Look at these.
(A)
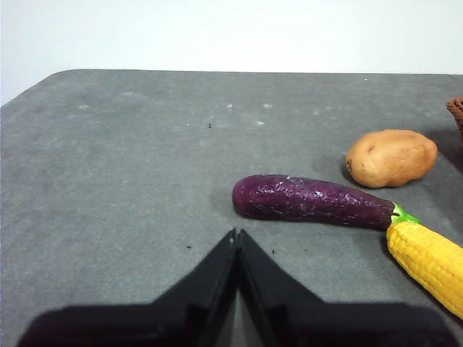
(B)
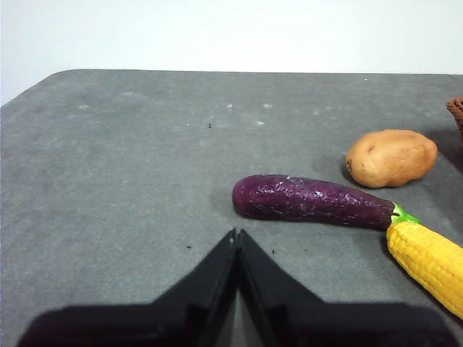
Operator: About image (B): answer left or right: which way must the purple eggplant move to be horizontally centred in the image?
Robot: Left
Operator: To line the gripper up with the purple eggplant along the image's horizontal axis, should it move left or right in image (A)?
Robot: Right
